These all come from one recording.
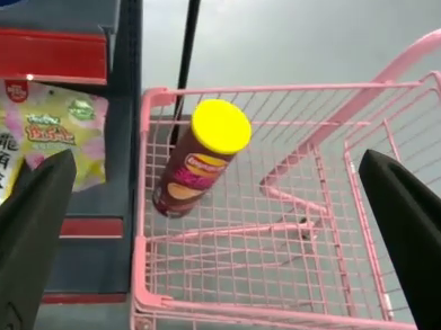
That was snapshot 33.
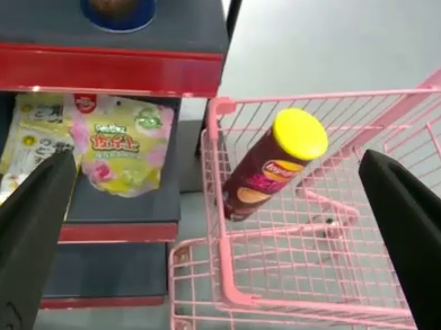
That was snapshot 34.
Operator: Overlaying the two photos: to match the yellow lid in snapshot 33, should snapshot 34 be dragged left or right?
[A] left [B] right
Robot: A
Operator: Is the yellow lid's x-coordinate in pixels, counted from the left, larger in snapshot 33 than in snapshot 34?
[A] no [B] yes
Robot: A
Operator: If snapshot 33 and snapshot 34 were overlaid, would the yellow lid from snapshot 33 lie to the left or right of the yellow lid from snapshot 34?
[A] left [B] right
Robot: A
